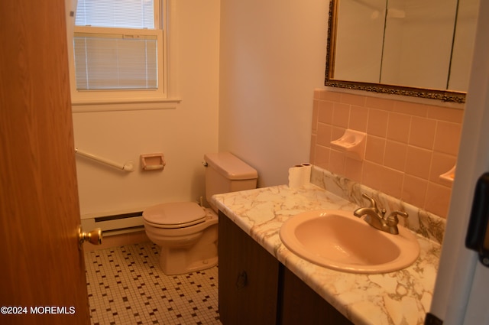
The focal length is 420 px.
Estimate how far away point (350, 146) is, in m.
1.807
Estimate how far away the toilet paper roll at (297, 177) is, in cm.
204.9
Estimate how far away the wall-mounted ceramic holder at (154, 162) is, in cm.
309.2
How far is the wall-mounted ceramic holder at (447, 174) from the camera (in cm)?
136.9
